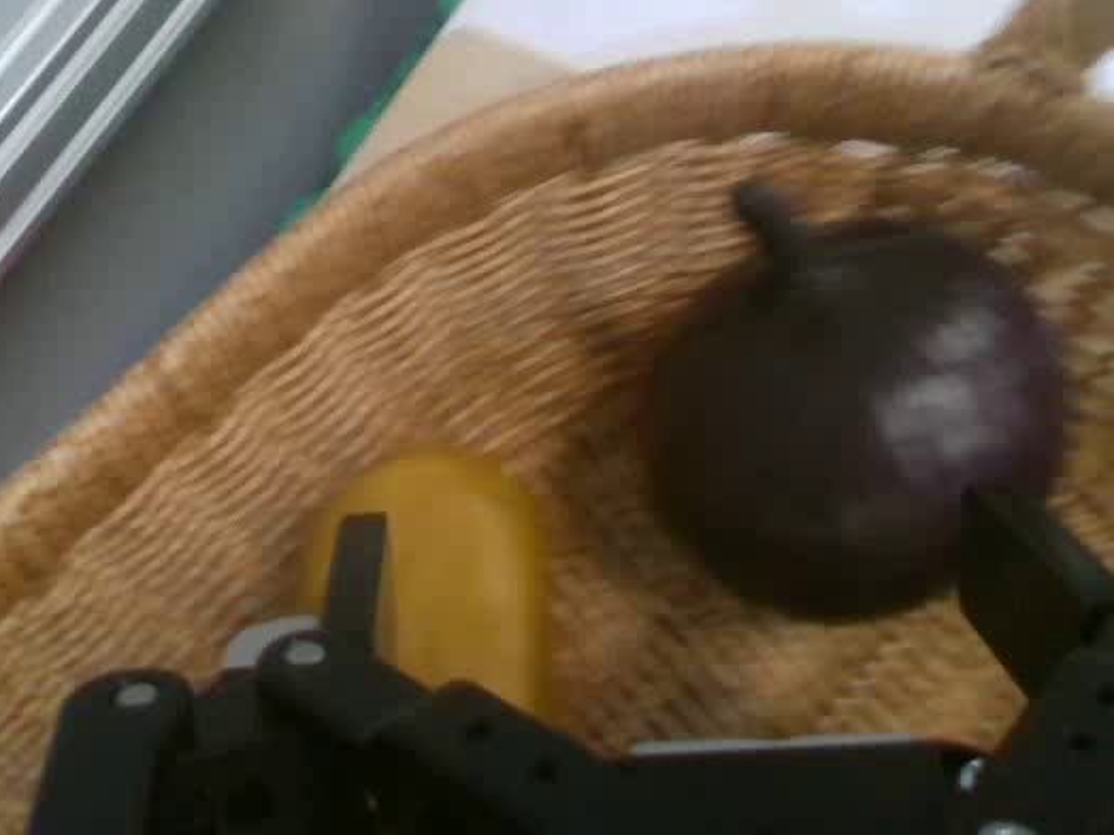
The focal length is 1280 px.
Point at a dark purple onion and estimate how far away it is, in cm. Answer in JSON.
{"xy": [857, 420], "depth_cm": 22.2}
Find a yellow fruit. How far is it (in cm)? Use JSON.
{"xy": [444, 591], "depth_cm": 22.9}
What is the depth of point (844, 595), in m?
0.23
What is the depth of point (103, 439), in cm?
24.7
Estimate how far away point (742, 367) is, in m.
0.23
